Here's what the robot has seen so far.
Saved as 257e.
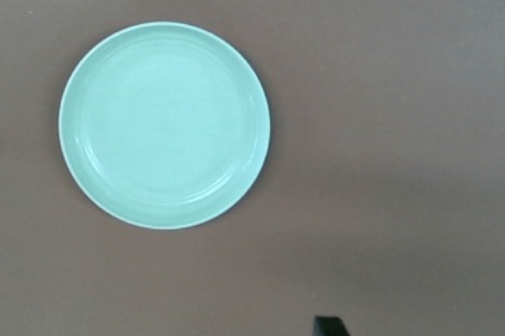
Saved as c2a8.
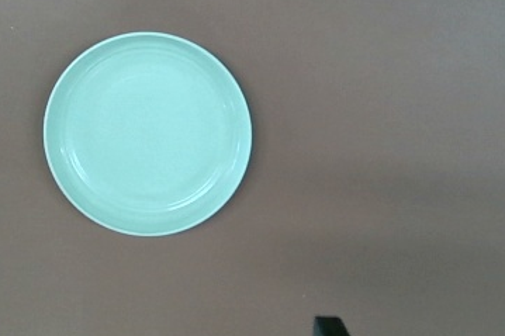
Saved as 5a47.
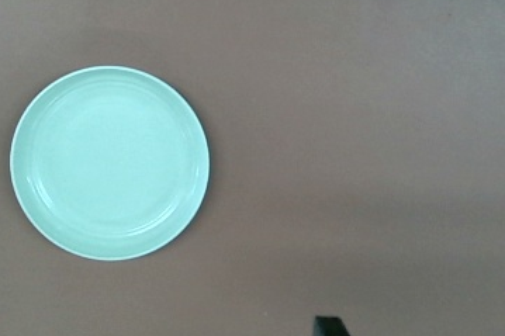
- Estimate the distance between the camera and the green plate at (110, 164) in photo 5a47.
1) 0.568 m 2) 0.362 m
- 1)
